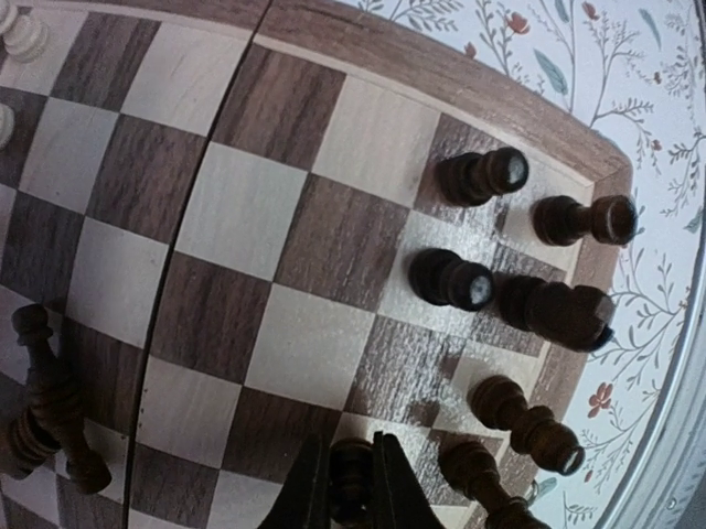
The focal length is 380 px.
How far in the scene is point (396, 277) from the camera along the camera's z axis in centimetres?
10.3

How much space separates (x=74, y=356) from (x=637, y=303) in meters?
0.233

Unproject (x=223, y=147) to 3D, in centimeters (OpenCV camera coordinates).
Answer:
(-3.3, -3.0, 9.3)

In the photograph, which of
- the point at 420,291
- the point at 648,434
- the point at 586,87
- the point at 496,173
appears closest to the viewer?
the point at 496,173

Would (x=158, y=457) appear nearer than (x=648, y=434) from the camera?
Yes

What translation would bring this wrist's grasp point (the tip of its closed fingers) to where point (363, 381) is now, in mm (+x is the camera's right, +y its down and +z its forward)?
(4, -17, 10)

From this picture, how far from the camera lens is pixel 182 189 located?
0.092 m

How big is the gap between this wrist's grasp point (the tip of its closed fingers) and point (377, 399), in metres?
0.017

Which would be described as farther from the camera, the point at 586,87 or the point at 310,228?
the point at 586,87

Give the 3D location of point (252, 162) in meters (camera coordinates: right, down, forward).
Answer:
(-0.026, -0.025, 0.094)

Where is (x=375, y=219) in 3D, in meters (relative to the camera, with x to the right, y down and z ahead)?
(0.007, -0.011, 0.101)

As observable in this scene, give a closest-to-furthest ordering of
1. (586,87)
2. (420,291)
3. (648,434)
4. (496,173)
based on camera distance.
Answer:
(496,173) < (420,291) < (586,87) < (648,434)

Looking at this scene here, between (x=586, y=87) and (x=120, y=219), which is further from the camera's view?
(x=586, y=87)

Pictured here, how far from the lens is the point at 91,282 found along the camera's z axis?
0.089 meters

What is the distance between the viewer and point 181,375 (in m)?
0.095

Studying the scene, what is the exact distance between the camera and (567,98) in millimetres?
136

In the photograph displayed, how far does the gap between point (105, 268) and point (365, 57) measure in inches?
3.72

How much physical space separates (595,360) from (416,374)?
0.105 meters

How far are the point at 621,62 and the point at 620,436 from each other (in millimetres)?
201

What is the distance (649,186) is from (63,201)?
0.243 meters

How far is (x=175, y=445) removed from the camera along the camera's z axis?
9.6 centimetres

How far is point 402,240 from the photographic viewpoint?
102 millimetres

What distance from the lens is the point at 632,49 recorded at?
142 mm

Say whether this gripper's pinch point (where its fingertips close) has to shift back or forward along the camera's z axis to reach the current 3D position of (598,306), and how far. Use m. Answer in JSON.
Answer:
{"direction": "back", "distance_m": 0.019}

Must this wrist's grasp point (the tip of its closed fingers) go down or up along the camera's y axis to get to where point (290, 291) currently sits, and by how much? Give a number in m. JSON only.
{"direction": "up", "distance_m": 0.043}

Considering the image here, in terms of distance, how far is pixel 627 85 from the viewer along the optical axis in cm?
14.2

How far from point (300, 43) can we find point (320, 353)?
8.7cm
